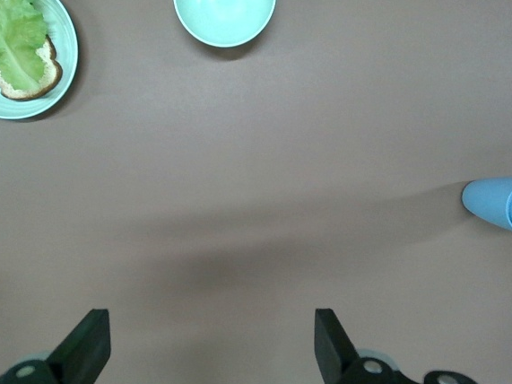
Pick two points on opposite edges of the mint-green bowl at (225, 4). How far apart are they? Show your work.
Real size: about 12.9 cm
Edge pixels: (175, 6), (273, 6)
Size in pixels = 273 - 175 = 98 px
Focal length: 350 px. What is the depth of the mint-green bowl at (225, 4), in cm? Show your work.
Depth = focal length * real size / size in pixels = 350 * 12.9 / 98 = 46.1 cm
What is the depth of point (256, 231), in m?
0.545
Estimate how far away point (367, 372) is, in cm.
10.1
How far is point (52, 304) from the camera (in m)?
0.556
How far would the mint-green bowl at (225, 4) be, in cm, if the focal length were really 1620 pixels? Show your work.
Depth = focal length * real size / size in pixels = 1620 * 12.9 / 98 = 213.2 cm
